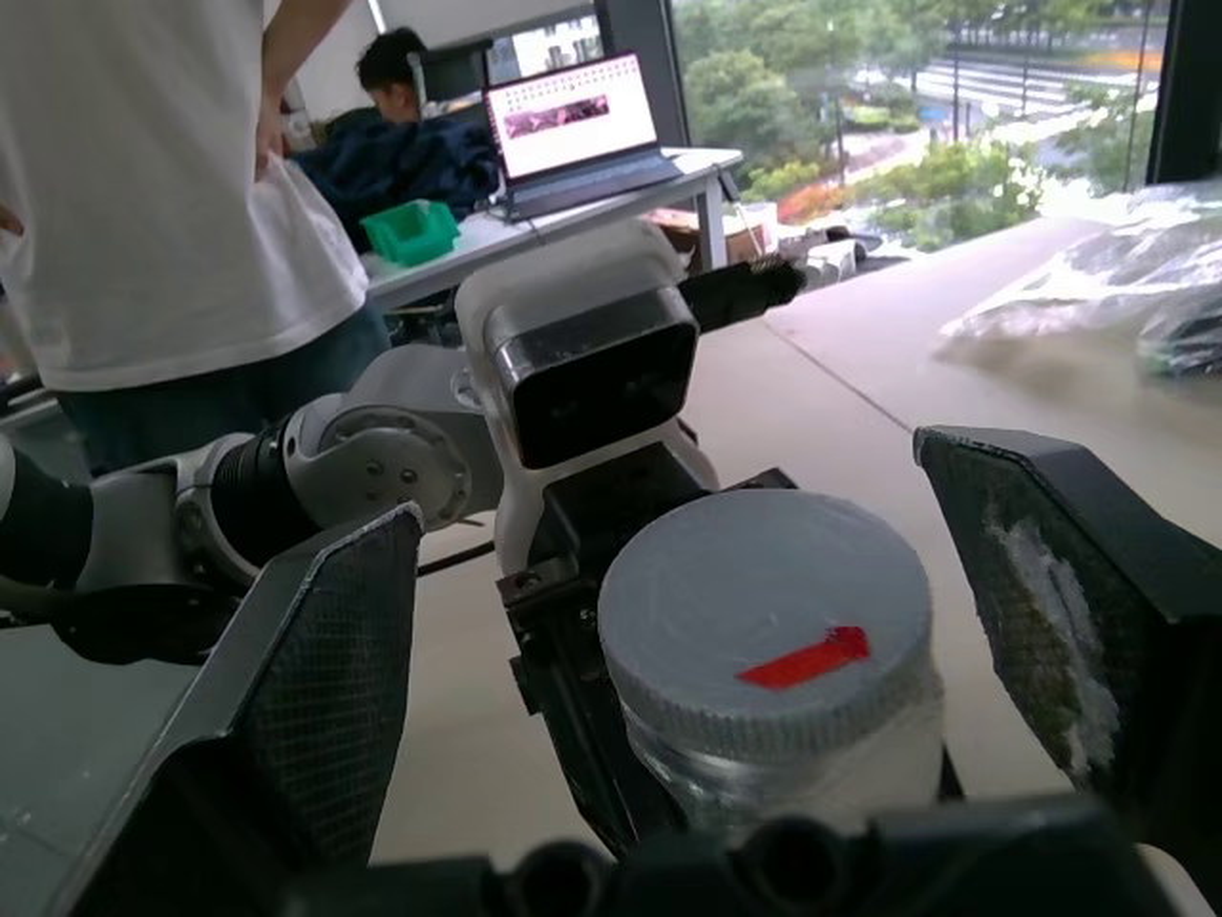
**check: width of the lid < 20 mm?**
No.

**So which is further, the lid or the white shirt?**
Looking at the lid and the white shirt, the one further back is the white shirt.

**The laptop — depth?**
In this image, the depth of the laptop is roughly 1504 mm.

